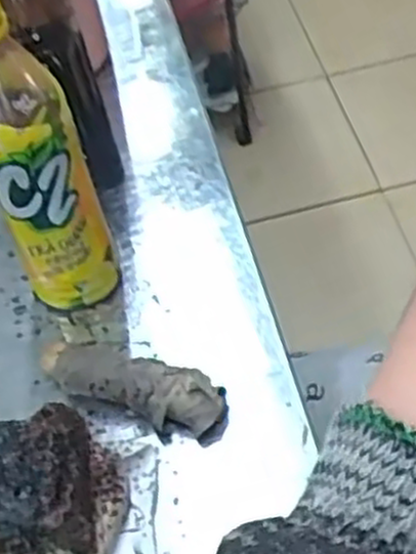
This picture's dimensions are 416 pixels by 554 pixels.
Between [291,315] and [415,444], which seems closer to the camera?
[415,444]

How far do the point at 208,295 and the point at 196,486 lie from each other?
5.80 inches

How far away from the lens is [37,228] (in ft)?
1.65

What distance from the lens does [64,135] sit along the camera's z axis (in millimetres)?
471

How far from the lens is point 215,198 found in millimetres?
619

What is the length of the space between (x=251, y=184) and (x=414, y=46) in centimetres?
51.3

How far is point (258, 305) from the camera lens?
54.6cm

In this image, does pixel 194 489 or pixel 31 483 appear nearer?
pixel 31 483

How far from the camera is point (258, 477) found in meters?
0.47

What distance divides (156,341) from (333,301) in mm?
1250

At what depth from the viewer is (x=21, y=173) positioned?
0.47 m

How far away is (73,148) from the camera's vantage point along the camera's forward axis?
0.48 m

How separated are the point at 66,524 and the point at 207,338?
0.17 meters

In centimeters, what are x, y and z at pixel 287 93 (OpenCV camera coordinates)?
(17.3, -39.2, 177.7)

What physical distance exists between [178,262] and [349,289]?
1.19 metres

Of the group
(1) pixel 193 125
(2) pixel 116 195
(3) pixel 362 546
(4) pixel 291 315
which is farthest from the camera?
(4) pixel 291 315

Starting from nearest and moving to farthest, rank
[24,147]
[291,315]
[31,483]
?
[31,483], [24,147], [291,315]

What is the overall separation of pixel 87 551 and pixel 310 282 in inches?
53.98

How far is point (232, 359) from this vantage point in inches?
20.28

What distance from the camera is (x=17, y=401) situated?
0.52 meters

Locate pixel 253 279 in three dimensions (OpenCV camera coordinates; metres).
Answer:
(0.032, 0.002, 0.563)

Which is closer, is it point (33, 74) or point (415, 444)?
point (415, 444)

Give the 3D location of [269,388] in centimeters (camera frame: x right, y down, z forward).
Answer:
(3.9, 7.0, 50.1)
